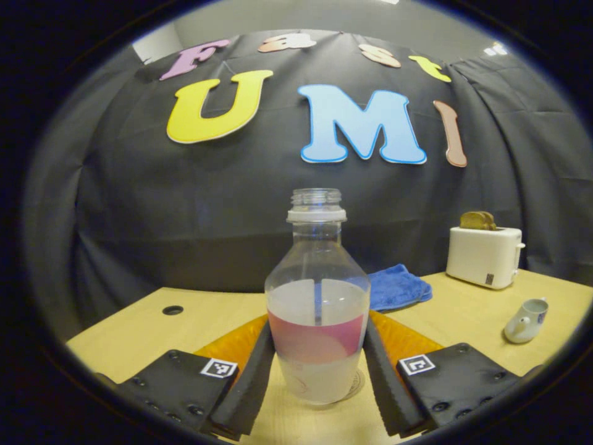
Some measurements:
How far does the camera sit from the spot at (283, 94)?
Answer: Estimated at 0.493 metres.
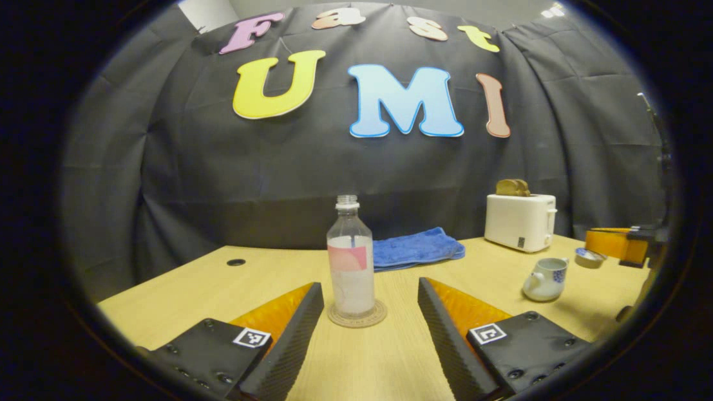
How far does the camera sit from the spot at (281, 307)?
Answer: Estimated at 0.105 metres.
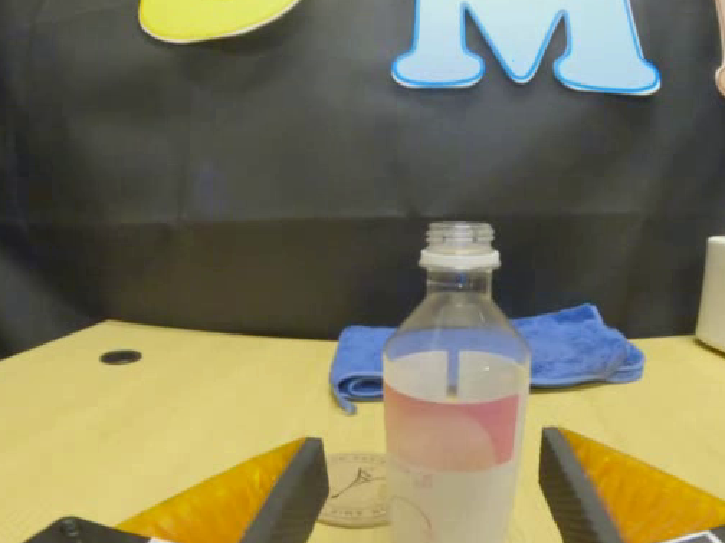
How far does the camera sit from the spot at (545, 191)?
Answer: Estimated at 0.566 metres.
